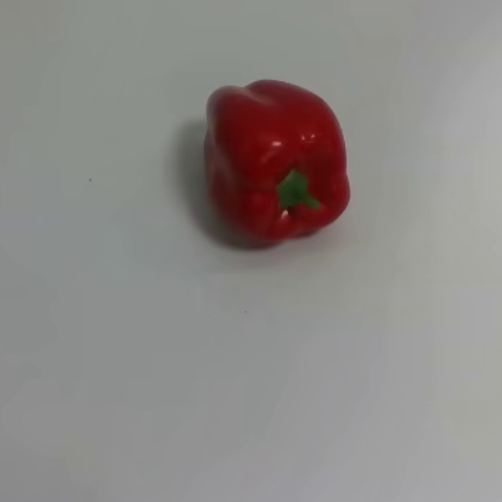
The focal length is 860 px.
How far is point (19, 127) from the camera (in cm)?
49.7
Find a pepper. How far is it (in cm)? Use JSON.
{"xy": [275, 153], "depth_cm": 42.3}
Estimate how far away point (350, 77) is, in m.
0.538
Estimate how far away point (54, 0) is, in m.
0.570
